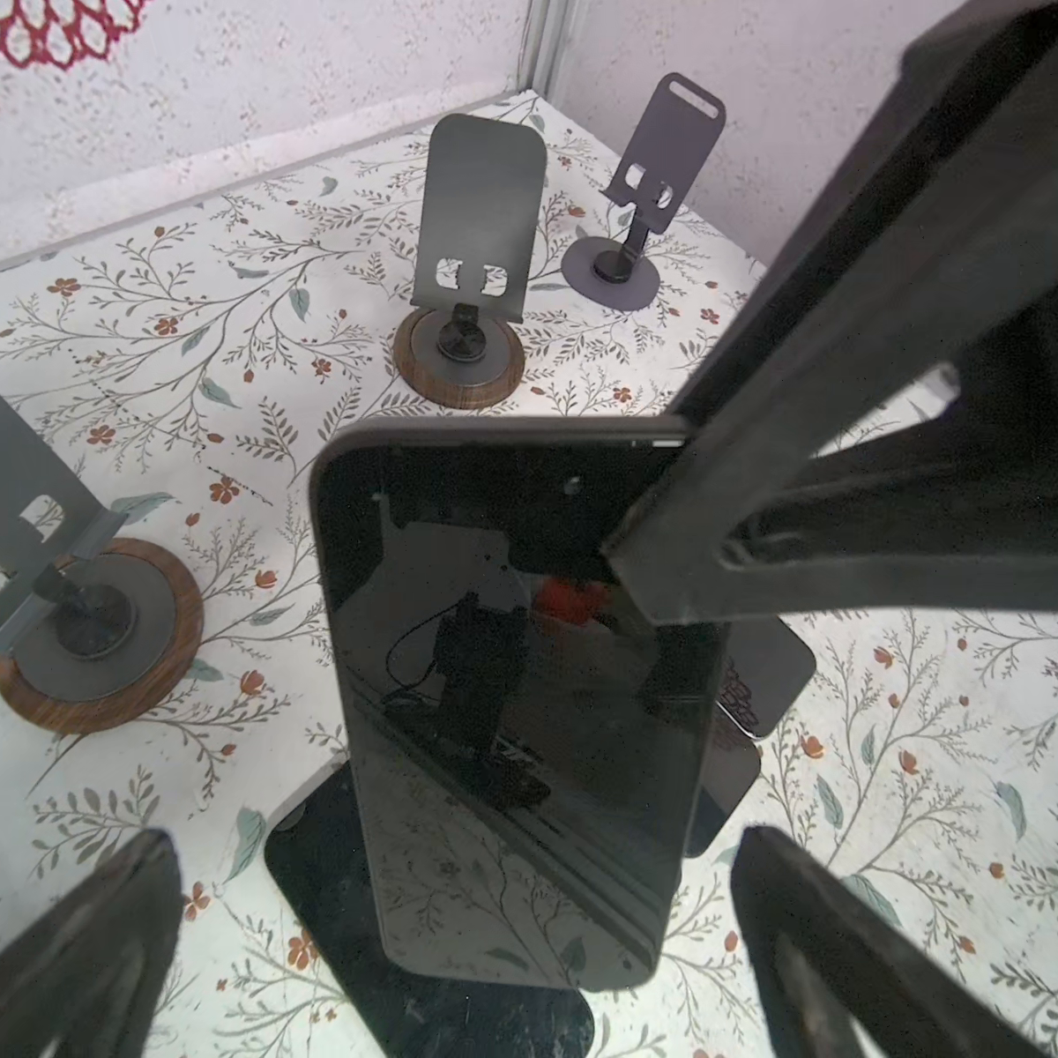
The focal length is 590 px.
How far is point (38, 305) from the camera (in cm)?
39.2
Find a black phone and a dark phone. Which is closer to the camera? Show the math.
Black phone: pixel (530, 711), depth ≈ 11.4 cm
Dark phone: pixel (424, 1016), depth ≈ 23.6 cm
Comparison: 11.4 < 23.6
Closer: black phone
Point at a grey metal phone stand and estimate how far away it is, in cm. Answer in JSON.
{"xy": [607, 270], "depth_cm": 48.9}
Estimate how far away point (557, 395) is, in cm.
42.2
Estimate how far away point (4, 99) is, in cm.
38.3
